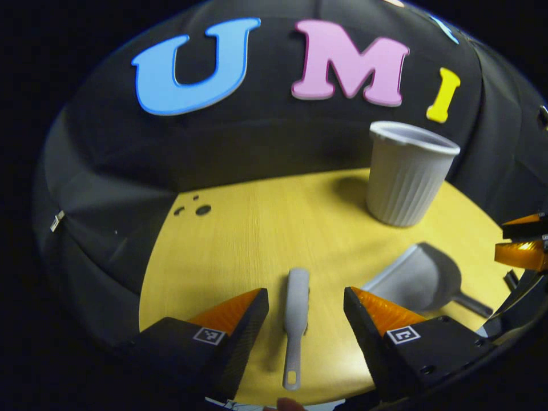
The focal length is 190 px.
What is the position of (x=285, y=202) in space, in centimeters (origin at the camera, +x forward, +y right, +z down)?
(53.4, 3.2, -1.0)

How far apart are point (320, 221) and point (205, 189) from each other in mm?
427

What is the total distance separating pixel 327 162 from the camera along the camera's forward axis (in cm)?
57.0

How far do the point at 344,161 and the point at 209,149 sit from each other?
0.435 m

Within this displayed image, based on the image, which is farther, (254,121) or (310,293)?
(254,121)

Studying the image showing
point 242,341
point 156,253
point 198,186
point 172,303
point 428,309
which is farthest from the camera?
point 198,186

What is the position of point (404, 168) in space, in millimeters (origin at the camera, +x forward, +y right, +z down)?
(277, 245, -84)

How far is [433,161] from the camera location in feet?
0.756

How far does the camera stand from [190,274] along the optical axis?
0.354 meters

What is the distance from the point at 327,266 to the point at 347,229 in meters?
0.130

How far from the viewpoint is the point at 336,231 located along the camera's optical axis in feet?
1.376

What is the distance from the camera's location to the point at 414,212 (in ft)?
1.093

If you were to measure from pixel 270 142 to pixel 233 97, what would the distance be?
0.183 metres

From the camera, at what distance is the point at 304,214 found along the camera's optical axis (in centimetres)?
48.1

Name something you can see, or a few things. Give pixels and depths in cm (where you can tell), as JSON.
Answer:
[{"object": "dustpan", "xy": [423, 280]}, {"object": "small grey broom", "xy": [295, 319]}, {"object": "yellow wooden desktop", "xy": [260, 240], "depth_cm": 42.6}, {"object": "bin", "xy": [406, 170], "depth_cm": 27.8}]

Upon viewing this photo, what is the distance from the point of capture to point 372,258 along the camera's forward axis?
1.100 feet

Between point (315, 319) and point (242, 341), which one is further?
point (315, 319)

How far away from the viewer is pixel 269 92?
0.366 meters
